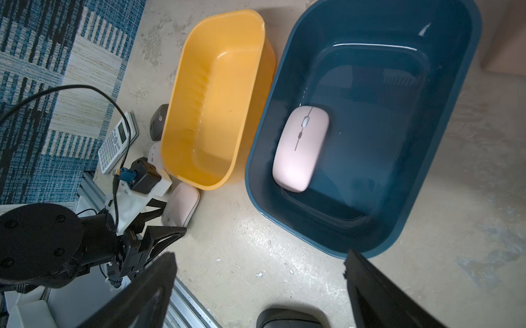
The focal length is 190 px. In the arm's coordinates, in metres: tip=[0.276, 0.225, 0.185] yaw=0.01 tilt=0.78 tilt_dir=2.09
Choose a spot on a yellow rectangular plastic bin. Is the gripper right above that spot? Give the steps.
Yellow rectangular plastic bin: at (216, 93)
Where the gripper would land: (305, 236)
Error right in the image ≈ -0.173 m
Error up in the image ≈ 0.222 m
Image right, in the arm's axes = (cos(yaw), sin(yaw)) = (cos(0.01), sin(0.01)) = (1.000, 0.010)
Image up, in the arm's axes = (-sin(yaw), cos(yaw)) = (-0.010, 1.000)
Move = error right · image right + error up · image up = -0.173 · (1.000, 0.010) + 0.222 · (-0.010, 1.000) = (-0.175, 0.220) m
Target = tip + move = (0.276, 0.225) + (-0.175, 0.220) = (0.101, 0.445) m
Distance to move = √((-0.175)² + 0.220²) = 0.281 m
Lined up (within 0.02 m)? 0.281 ≥ 0.02, so no
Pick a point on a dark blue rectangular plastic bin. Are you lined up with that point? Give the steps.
Dark blue rectangular plastic bin: at (398, 141)
Where the gripper would land: (305, 236)
Error right in the image ≈ 0.098 m
Error up in the image ≈ 0.097 m
Image right, in the arm's axes = (cos(yaw), sin(yaw)) = (cos(0.01), sin(0.01)) = (1.000, 0.010)
Image up, in the arm's axes = (-sin(yaw), cos(yaw)) = (-0.010, 1.000)
Move = error right · image right + error up · image up = 0.098 · (1.000, 0.010) + 0.097 · (-0.010, 1.000) = (0.097, 0.098) m
Target = tip + move = (0.276, 0.225) + (0.097, 0.098) = (0.373, 0.323) m
Distance to move = √(0.097² + 0.098²) = 0.138 m
Lined up (within 0.02 m)? 0.138 ≥ 0.02, so no
